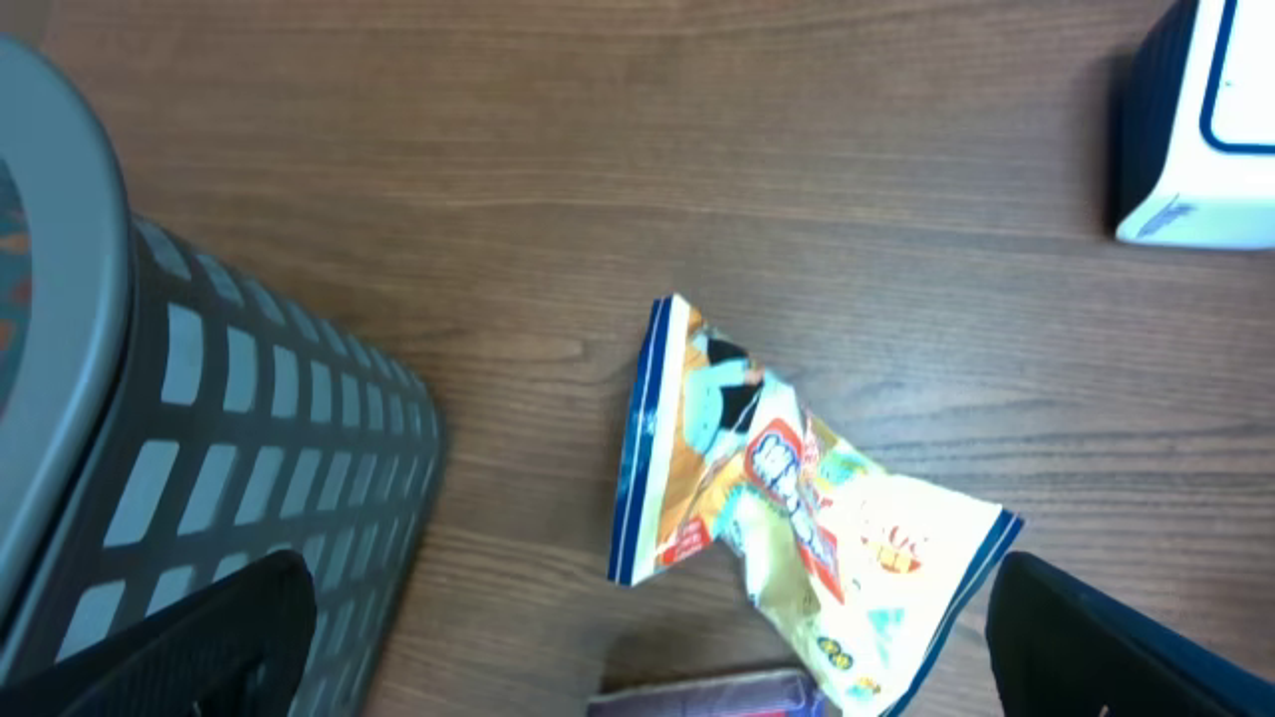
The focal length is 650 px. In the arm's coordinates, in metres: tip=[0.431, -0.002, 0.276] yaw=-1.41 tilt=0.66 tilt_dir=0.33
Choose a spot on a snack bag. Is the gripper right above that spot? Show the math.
Snack bag: pixel (869, 548)
Spot straight below the gripper: (695, 521)
Error right in the image ≈ 0.084 m
Error up in the image ≈ -0.015 m
Image right, in the arm's axes = (cos(yaw), sin(yaw)) = (cos(-1.41), sin(-1.41)) = (0.160, -0.987)
Image up, in the arm's axes = (-sin(yaw), cos(yaw)) = (0.987, 0.160)
Move = error right * image right + error up * image up = 0.084 * (0.160, -0.987) + (-0.015) * (0.987, 0.160) = (-0.001, -0.085) m
Target = tip + move = (0.431, -0.002) + (-0.001, -0.085) = (0.430, -0.087) m
Length of the move = sqrt((-0.001)^2 + (-0.085)^2) = 0.085 m
Lined up (within 0.02 m)? 0.085 >= 0.02, so no
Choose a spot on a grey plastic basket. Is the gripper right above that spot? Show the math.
Grey plastic basket: pixel (220, 435)
Spot straight below the gripper: (695, 521)
Error right in the image ≈ -0.130 m
Error up in the image ≈ 0.027 m
Image right, in the arm's axes = (cos(yaw), sin(yaw)) = (cos(-1.41), sin(-1.41)) = (0.160, -0.987)
Image up, in the arm's axes = (-sin(yaw), cos(yaw)) = (0.987, 0.160)
Move = error right * image right + error up * image up = -0.130 * (0.160, -0.987) + 0.027 * (0.987, 0.160) = (0.006, 0.133) m
Target = tip + move = (0.431, -0.002) + (0.006, 0.133) = (0.437, 0.131) m
Length of the move = sqrt(0.006^2 + 0.133^2) = 0.133 m
Lined up (within 0.02 m)? 0.133 >= 0.02, so no
